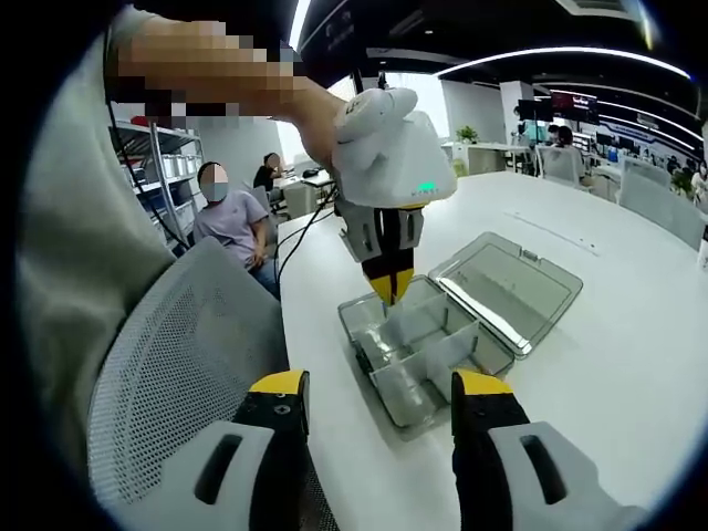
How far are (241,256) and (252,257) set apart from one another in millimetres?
64

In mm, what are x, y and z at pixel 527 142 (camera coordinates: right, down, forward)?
(2662, -2198, 2906)

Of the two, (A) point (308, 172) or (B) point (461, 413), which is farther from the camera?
(A) point (308, 172)

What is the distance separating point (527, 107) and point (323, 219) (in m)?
3.788

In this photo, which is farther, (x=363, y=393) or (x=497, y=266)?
(x=497, y=266)

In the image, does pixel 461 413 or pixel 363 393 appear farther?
pixel 363 393

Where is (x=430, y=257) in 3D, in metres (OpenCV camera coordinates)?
(0.108, -0.023, 0.419)

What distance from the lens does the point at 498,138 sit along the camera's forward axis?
172.16 inches

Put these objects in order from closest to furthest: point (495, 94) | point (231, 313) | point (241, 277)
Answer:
1. point (231, 313)
2. point (241, 277)
3. point (495, 94)

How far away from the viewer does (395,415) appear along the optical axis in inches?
7.33

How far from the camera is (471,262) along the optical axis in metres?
0.291

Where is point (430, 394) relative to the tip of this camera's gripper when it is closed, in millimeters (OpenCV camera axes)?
(46, 65, 71)

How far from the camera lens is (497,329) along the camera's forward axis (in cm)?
20.8

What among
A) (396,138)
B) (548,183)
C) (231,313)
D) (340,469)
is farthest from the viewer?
(548,183)

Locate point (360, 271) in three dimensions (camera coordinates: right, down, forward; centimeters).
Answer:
(-2.1, 0.3, 41.9)

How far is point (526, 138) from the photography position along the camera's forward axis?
2.891 metres

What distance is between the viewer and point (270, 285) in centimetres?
107.7

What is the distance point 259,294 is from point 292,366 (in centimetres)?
14.4

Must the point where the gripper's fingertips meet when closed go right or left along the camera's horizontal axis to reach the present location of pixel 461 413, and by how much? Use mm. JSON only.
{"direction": "right", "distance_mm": 24}

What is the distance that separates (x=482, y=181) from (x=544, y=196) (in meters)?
0.303

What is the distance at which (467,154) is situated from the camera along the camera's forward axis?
321.8cm

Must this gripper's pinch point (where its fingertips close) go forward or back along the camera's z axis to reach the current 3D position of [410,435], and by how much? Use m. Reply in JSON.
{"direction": "forward", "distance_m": 0.038}

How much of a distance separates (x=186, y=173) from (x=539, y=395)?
319.5cm

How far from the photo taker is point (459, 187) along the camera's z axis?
843 millimetres

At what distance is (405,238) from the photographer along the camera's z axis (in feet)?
0.712

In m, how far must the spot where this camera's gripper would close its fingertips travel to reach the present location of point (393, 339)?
0.145

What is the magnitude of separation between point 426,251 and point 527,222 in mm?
299
